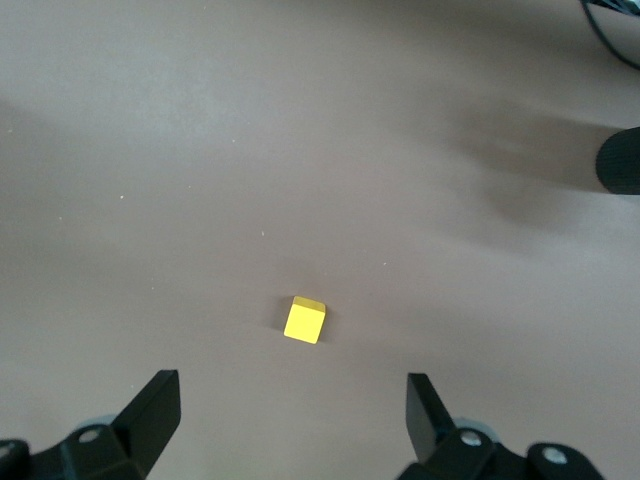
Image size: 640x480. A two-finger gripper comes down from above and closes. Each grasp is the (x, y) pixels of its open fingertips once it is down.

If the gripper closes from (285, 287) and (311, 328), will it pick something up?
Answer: No

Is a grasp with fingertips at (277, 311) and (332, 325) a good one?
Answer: Yes

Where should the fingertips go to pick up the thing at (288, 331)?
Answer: [[283, 310], [327, 323]]

